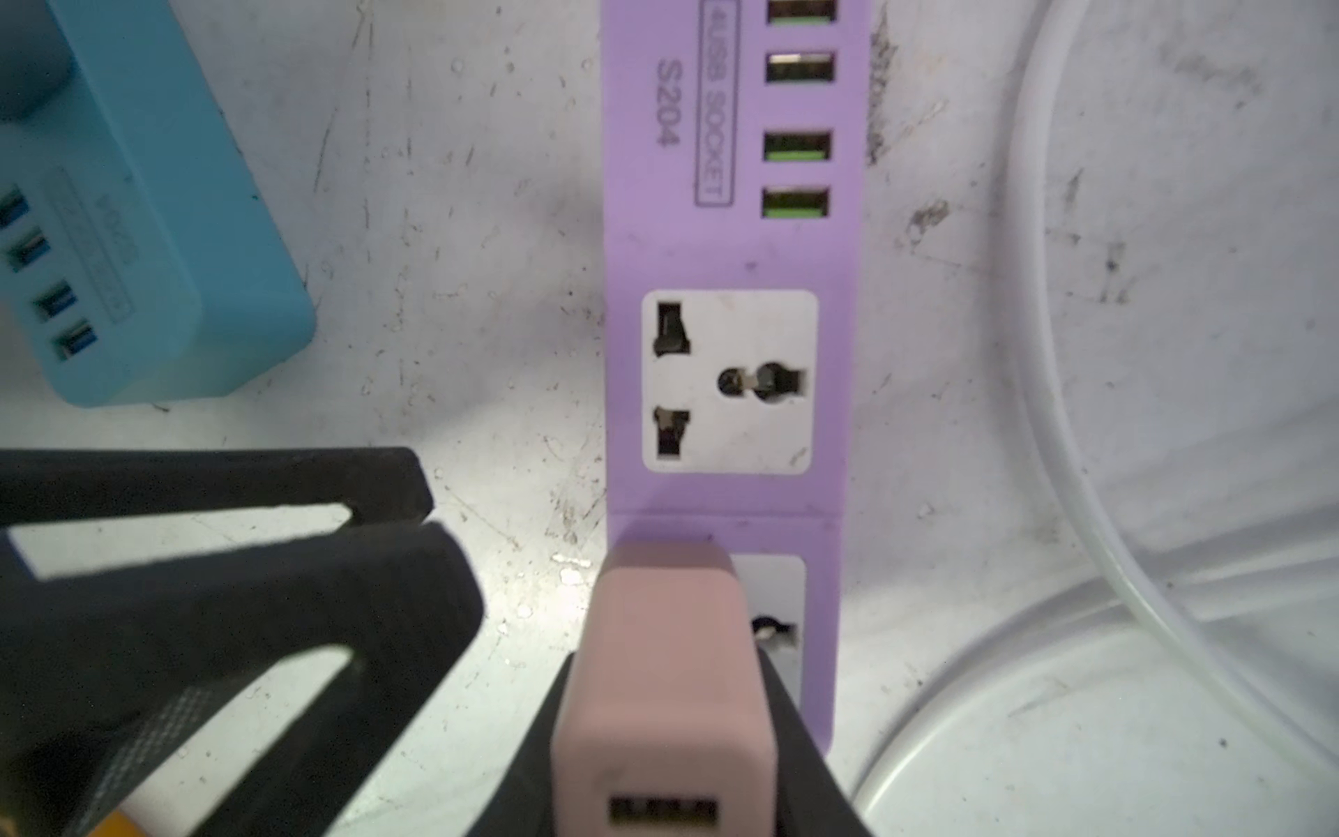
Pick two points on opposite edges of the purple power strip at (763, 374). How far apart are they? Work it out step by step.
Real span ≈ 4.7 cm
Edges: (607, 374), (851, 374)
Span in the image = 851 − 607 = 244 px
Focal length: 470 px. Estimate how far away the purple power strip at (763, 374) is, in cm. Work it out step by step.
Distance from the camera = focal length × real span / span in the image = 470 × 4.7 / 244 = 9.1 cm
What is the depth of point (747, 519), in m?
0.095
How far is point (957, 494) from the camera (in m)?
0.121
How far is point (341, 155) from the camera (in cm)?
13.0
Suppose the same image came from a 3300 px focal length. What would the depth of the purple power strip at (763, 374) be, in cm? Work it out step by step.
Distance from the camera = focal length × real span / span in the image = 3300 × 4.7 / 244 = 63.6 cm
